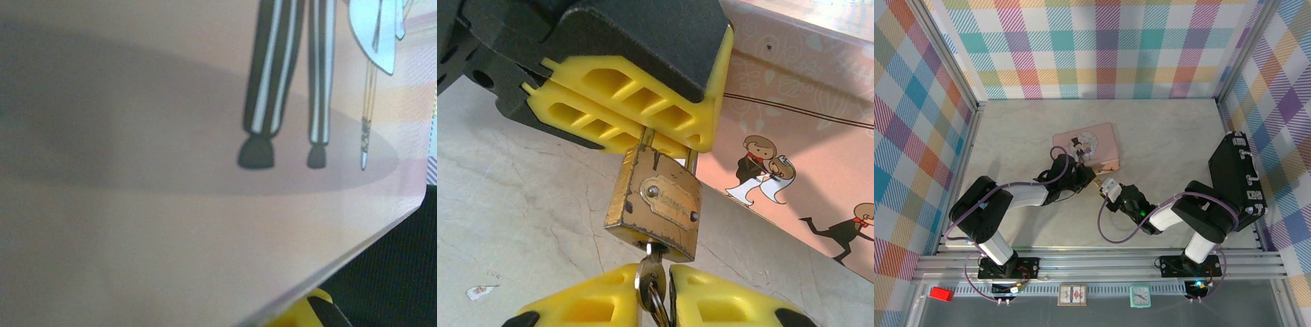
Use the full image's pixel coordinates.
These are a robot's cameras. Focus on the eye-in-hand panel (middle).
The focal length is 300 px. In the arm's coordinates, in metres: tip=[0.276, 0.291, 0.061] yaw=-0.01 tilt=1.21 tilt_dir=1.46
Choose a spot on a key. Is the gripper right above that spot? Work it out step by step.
Key: pixel (649, 275)
Going straight down, the gripper lands at: (656, 279)
Offset right in the picture ≈ -0.006 m
Offset up in the picture ≈ -0.005 m
Picture right, in the arm's axes = (cos(yaw), sin(yaw)) = (cos(-0.01), sin(-0.01)) = (1.000, -0.010)
Picture up, in the arm's axes = (-sin(yaw), cos(yaw)) = (0.010, 1.000)
Move = offset right · picture right + offset up · picture up = -0.006 · (1.000, -0.010) + (-0.005) · (0.010, 1.000) = (-0.006, -0.005) m
New position = tip + move = (0.276, 0.291) + (-0.006, -0.005) = (0.270, 0.286) m
Length of the move = √((-0.006)² + (-0.005)²) = 0.008 m
Lined up (within 0.02 m)? 0.008 < 0.02, so yes
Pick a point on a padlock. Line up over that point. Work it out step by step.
Padlock: pixel (654, 204)
Going straight down, the gripper lands at: (656, 279)
Offset right in the picture ≈ -0.007 m
Offset up in the picture ≈ 0.012 m
Picture right, in the arm's axes = (cos(yaw), sin(yaw)) = (cos(-0.01), sin(-0.01)) = (1.000, -0.010)
Picture up, in the arm's axes = (-sin(yaw), cos(yaw)) = (0.010, 1.000)
Move = offset right · picture right + offset up · picture up = -0.007 · (1.000, -0.010) + 0.012 · (0.010, 1.000) = (-0.007, 0.012) m
New position = tip + move = (0.276, 0.291) + (-0.007, 0.012) = (0.269, 0.303) m
Length of the move = √((-0.007)² + 0.012²) = 0.014 m
Lined up already (within 0.02 m)? 0.014 < 0.02, so yes
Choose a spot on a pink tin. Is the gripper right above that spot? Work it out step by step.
Pink tin: pixel (837, 129)
Going straight down, the gripper lands at: (656, 279)
Offset right in the picture ≈ 0.058 m
Offset up in the picture ≈ 0.044 m
Picture right, in the arm's axes = (cos(yaw), sin(yaw)) = (cos(-0.01), sin(-0.01)) = (1.000, -0.010)
Picture up, in the arm's axes = (-sin(yaw), cos(yaw)) = (0.010, 1.000)
Move = offset right · picture right + offset up · picture up = 0.058 · (1.000, -0.010) + 0.044 · (0.010, 1.000) = (0.058, 0.043) m
New position = tip + move = (0.276, 0.291) + (0.058, 0.043) = (0.334, 0.334) m
Length of the move = √(0.058² + 0.043²) = 0.072 m
Lined up (within 0.02 m)? 0.072 ≥ 0.02, so no
